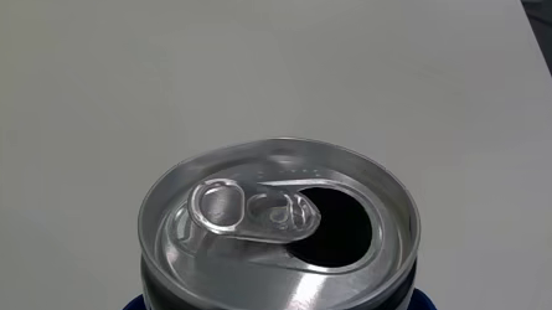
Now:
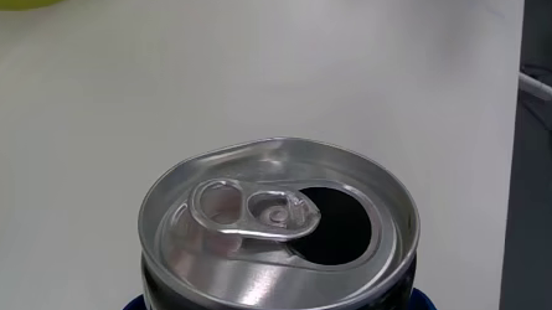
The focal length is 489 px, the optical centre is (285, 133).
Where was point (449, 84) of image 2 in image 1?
out of view
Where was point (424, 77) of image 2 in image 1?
out of view
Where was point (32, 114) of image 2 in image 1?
out of view
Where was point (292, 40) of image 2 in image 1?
out of view
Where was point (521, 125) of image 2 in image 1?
hidden
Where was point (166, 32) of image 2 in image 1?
out of view
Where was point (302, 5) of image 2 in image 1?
out of view
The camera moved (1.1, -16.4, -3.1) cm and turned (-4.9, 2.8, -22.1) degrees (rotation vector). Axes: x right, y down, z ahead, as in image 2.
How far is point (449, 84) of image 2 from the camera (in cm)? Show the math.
In image 1: out of view, so can't triangulate
Depth by eye ≈ 52.6 cm
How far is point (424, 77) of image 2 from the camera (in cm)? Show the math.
In image 1: out of view, so can't triangulate
Depth by eye ≈ 51.7 cm
